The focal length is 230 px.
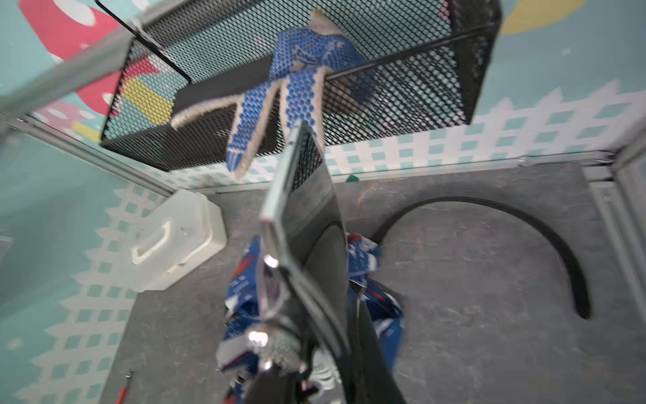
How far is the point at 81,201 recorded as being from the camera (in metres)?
0.66

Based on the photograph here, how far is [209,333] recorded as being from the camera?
563 millimetres

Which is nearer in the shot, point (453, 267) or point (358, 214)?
point (453, 267)

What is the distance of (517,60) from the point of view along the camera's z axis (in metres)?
0.30

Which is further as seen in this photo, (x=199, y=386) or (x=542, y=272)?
(x=199, y=386)

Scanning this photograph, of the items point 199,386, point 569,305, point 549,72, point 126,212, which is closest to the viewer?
point 549,72

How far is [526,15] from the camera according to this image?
0.26 m

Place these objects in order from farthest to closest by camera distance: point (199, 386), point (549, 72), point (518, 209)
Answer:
point (199, 386)
point (518, 209)
point (549, 72)

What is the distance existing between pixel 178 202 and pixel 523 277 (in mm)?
766

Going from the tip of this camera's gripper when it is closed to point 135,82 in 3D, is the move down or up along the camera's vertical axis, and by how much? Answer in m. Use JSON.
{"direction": "up", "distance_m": 0.189}

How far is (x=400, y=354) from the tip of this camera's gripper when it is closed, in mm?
402

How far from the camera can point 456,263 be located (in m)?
0.43

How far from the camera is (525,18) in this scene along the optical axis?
0.26 m

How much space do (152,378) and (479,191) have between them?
88.1cm

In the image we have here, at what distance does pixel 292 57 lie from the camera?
0.643 ft

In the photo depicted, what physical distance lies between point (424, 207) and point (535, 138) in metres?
0.22

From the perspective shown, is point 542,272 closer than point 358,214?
Yes

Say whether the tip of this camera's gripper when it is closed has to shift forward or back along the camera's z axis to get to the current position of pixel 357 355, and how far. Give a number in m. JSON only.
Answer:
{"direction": "back", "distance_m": 0.031}

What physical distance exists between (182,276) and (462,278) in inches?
28.13

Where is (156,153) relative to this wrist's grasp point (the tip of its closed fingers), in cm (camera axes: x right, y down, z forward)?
(-18.7, -10.0, 16.5)

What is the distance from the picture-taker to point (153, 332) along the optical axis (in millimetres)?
629

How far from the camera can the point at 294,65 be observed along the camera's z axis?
0.19m

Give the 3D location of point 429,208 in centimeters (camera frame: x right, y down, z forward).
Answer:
(23.9, 1.9, 48.7)

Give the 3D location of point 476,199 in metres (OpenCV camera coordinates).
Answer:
(0.321, 0.002, 0.460)

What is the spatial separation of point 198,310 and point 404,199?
0.59 meters

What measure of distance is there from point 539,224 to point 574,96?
19.9 cm

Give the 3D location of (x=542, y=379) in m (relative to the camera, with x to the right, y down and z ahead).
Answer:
(0.330, 0.248, 0.333)
